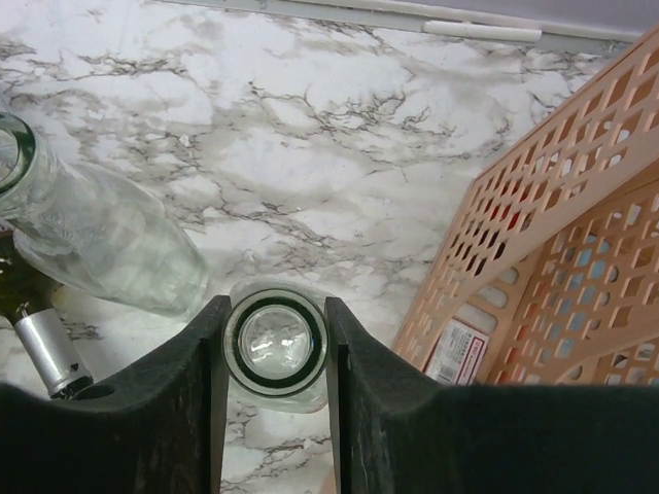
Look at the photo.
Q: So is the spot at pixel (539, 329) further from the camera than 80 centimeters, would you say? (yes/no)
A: No
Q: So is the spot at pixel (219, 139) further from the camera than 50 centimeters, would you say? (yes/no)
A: No
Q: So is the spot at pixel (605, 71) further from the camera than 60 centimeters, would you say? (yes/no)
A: No
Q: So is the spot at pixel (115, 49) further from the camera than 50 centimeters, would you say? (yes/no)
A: No
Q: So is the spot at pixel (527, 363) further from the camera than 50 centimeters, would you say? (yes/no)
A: No
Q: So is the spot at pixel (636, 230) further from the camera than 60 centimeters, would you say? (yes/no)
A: No
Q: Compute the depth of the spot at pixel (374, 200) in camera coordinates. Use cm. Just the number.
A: 40.8
